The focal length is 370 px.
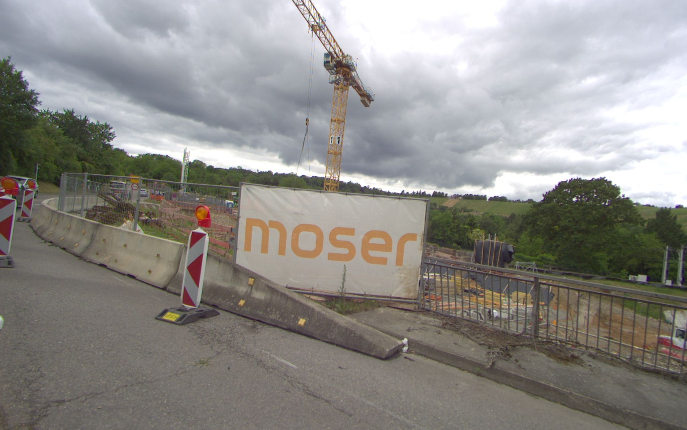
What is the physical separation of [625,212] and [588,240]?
776cm

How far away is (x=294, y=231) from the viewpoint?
21.6 feet

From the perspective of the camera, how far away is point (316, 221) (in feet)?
21.6

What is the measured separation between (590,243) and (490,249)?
33542mm

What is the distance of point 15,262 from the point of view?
23.8ft

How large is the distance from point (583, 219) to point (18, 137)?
8512 centimetres

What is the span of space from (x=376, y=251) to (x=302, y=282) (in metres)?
1.45

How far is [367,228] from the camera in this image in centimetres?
655

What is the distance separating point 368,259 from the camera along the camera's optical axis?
658cm

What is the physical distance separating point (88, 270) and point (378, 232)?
598 centimetres

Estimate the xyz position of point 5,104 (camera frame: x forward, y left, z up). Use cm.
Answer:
(3111, 2817, 880)

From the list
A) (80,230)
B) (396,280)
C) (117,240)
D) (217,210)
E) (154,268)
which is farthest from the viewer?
(217,210)

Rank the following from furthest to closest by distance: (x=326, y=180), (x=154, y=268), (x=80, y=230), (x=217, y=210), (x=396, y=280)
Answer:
1. (x=326, y=180)
2. (x=217, y=210)
3. (x=80, y=230)
4. (x=154, y=268)
5. (x=396, y=280)

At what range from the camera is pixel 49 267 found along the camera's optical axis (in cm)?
723

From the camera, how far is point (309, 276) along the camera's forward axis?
6616 mm

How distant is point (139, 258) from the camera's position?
293 inches

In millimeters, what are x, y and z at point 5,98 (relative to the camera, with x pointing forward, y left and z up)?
(31349, 28426, 9422)

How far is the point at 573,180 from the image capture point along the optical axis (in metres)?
79.4

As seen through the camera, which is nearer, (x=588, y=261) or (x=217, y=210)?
(x=217, y=210)

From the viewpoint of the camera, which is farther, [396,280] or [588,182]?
[588,182]

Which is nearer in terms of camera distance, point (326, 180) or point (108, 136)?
point (326, 180)

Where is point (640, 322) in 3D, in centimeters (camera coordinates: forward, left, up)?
(5101, -4198, -1459)

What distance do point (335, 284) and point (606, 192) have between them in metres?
81.8
